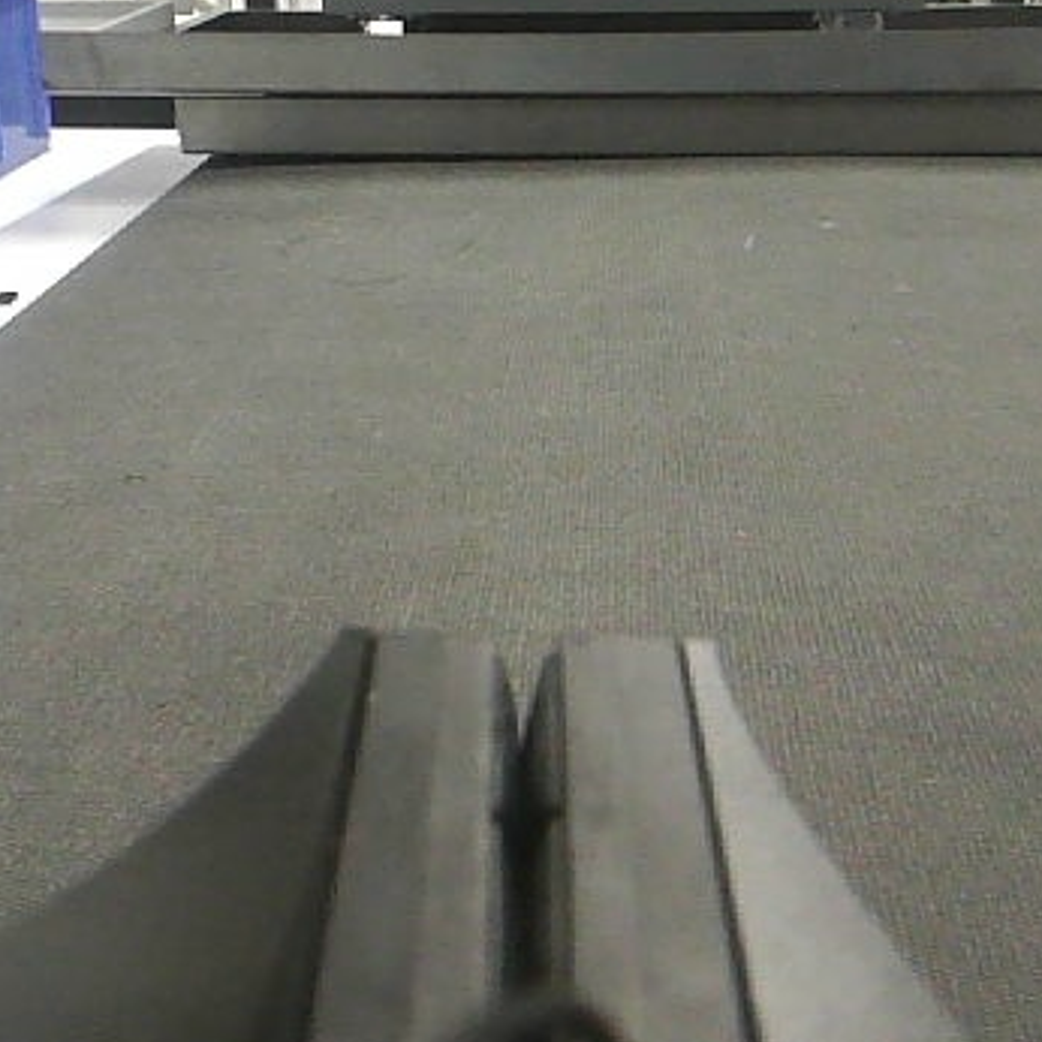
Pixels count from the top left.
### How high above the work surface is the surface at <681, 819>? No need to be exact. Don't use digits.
six inches

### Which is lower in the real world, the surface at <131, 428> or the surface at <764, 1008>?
the surface at <131, 428>

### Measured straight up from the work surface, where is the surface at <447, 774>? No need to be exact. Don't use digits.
six inches

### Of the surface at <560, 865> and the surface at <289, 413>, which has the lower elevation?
the surface at <289, 413>

